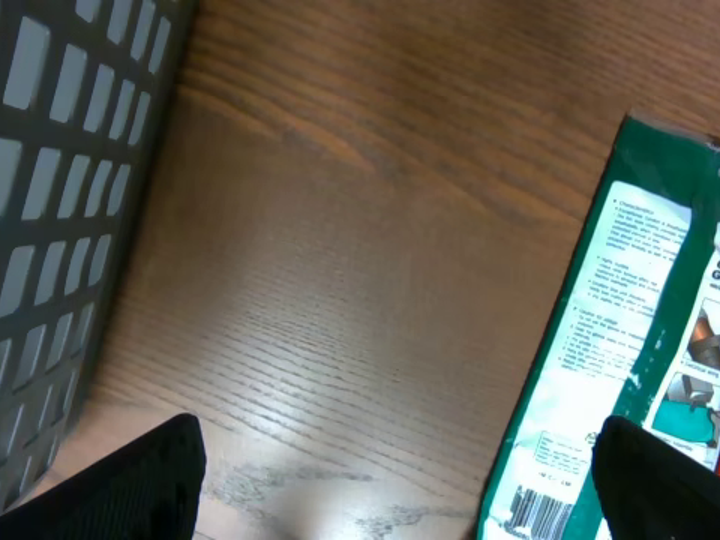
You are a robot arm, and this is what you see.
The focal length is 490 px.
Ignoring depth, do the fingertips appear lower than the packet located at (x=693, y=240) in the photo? Yes.
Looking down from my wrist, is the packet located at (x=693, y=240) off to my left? no
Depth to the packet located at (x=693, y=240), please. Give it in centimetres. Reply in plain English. The packet located at (x=693, y=240) lies at roughly 29.0 cm from the camera.
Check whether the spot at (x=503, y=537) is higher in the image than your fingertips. No.
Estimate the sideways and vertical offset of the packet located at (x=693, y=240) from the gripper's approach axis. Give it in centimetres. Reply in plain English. Aligning the claw with the packet located at (x=693, y=240) in the end effector's frame takes 17.9 cm to the right and 4.0 cm down.
